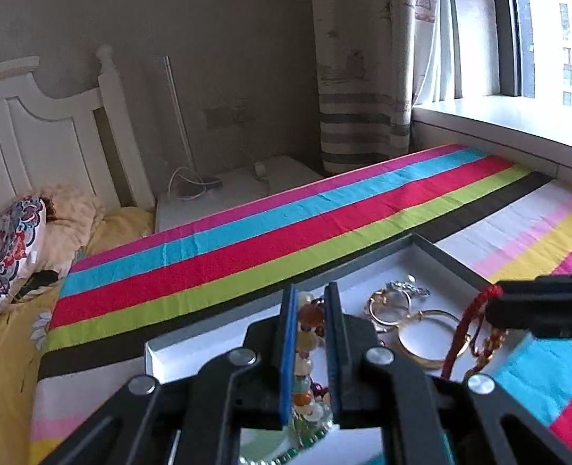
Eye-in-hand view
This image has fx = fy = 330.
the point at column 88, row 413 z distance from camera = 22.8 centimeters
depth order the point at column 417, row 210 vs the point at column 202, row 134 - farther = The point at column 202, row 134
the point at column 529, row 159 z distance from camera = 47.1 centimeters
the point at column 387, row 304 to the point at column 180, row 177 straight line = 95.5 centimeters
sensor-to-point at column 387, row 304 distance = 27.2 centimeters
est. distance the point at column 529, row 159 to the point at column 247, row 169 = 88.6 centimeters
